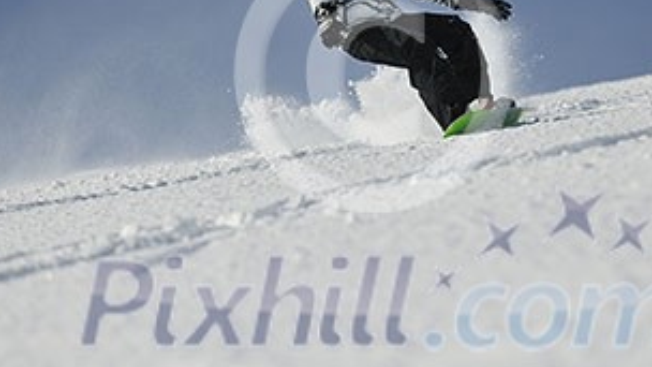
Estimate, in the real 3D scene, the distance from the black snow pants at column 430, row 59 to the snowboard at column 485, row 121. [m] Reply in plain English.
Roughly 0.53 m in a straight line.
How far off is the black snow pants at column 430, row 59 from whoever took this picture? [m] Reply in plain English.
About 4.95 m.
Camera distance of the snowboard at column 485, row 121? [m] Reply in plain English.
Approximately 4.60 m.
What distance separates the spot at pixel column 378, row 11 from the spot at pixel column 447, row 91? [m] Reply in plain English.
~0.63 m
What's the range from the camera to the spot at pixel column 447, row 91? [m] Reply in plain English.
About 4.89 m.
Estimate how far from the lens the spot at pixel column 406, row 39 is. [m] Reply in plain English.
I'd say 5.00 m.
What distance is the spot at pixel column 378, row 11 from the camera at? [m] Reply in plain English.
Roughly 5.20 m from the viewpoint.
